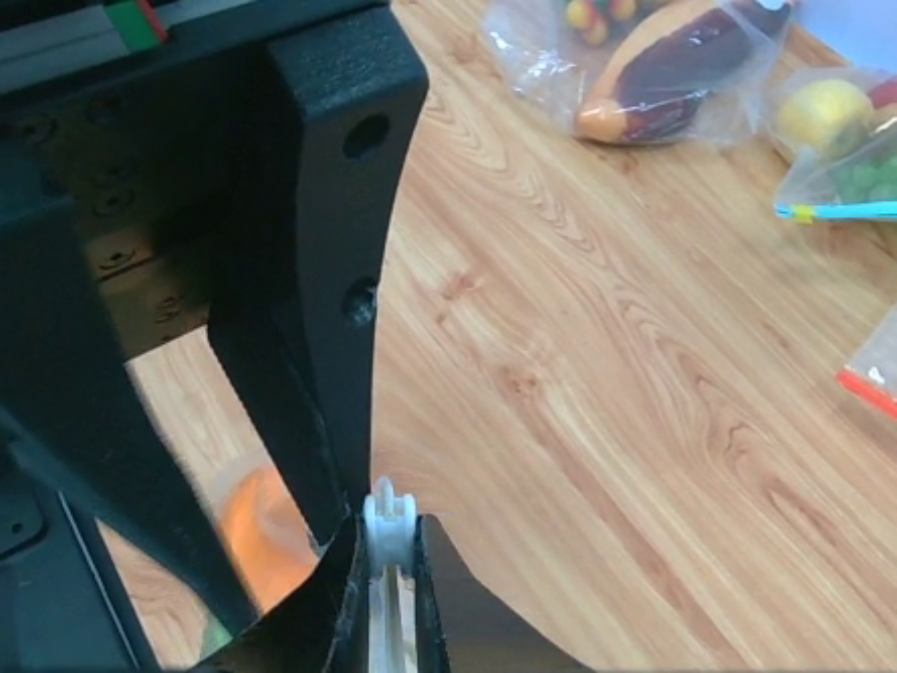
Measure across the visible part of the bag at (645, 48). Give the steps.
Actual span ~ 24.2 cm
Opposite edges: (494, 48), (779, 48)
Apparent span = 779 - 494 = 285 px
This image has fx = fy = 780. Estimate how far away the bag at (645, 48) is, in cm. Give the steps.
Depth = focal length * actual span / apparent span = 780 * 24.2 / 285 = 66.2 cm
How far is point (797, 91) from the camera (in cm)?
57.9
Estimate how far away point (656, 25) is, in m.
0.647
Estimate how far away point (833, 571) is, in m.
0.444
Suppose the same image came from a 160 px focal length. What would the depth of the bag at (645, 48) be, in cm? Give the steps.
Depth = focal length * actual span / apparent span = 160 * 24.2 / 285 = 13.6 cm
